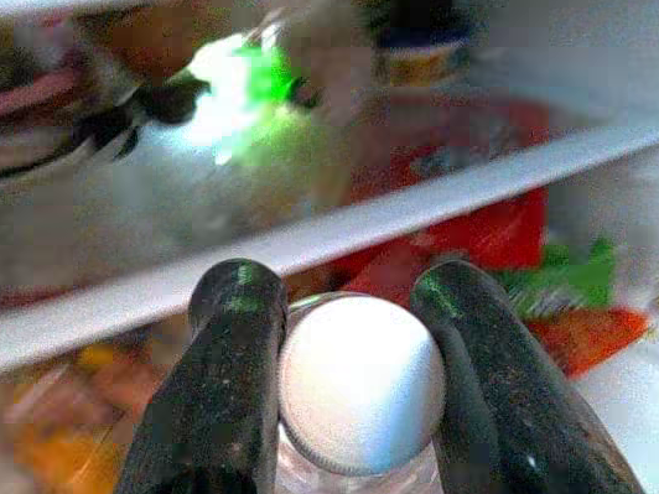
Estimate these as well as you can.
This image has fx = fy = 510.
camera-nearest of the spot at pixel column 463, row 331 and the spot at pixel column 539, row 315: The spot at pixel column 463, row 331.
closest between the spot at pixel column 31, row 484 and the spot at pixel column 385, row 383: The spot at pixel column 385, row 383.
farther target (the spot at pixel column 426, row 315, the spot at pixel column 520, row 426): The spot at pixel column 426, row 315.
